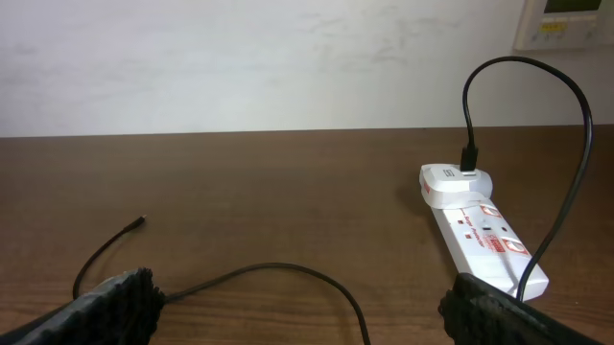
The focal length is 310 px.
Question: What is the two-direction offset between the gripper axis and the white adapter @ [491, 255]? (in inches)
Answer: 6.8 right, 4.6 down

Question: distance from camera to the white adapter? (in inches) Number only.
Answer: 11.2

